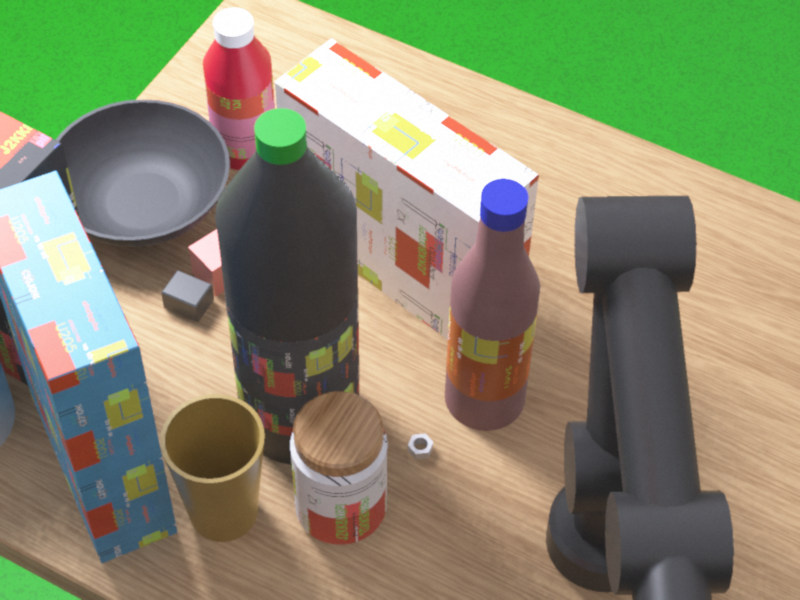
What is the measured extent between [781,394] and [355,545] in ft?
1.115

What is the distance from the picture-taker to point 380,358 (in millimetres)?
1235

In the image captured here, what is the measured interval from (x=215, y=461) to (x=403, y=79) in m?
0.421

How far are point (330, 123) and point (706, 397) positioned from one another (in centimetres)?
34.5

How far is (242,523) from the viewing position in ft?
3.695

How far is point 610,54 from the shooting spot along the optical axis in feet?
8.442

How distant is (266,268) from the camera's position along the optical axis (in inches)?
39.09

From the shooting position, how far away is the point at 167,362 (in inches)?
48.43

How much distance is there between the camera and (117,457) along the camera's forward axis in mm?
1038

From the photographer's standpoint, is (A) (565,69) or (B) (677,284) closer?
(B) (677,284)

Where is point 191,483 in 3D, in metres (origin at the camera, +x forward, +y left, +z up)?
(1.061, 0.135, -0.119)

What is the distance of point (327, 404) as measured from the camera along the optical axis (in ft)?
3.551

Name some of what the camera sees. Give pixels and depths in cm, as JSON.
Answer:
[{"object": "box", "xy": [82, 368], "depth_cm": 95.1}, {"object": "jar", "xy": [339, 467], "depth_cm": 105.6}]

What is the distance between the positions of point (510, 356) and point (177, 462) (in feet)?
0.780

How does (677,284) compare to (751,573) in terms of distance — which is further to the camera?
(751,573)

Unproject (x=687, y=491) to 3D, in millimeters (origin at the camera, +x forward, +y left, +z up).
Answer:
(944, -166, -110)

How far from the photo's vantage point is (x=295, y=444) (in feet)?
3.509

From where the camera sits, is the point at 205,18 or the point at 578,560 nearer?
the point at 578,560
